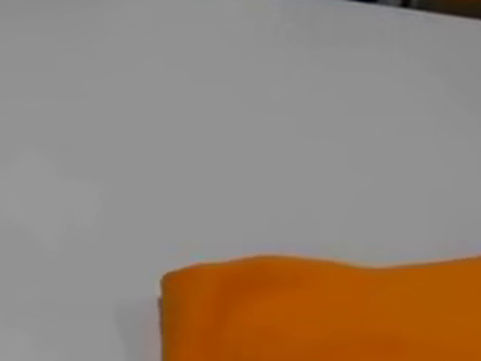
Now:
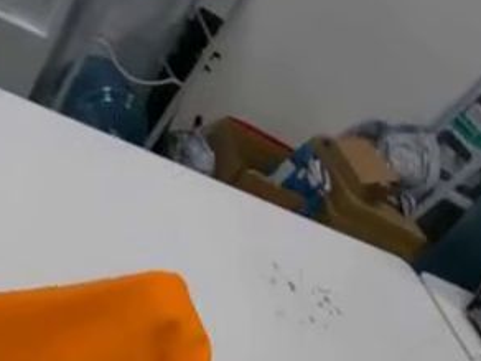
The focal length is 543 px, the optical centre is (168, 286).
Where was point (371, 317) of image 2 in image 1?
out of view
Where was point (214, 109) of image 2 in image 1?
out of view
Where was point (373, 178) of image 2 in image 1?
out of view
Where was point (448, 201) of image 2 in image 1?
out of view
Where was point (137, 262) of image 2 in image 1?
out of view
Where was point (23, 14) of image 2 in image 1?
out of view
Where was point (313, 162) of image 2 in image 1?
out of view
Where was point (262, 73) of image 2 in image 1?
out of view
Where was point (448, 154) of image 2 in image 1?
out of view
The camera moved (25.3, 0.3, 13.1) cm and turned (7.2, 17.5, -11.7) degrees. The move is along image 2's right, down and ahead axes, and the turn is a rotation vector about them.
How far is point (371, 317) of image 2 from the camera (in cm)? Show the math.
Same point in image 1: out of view, so can't triangulate
Estimated depth: about 65.6 cm
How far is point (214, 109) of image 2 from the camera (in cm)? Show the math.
Same point in image 1: out of view, so can't triangulate
Estimated depth: about 215.3 cm
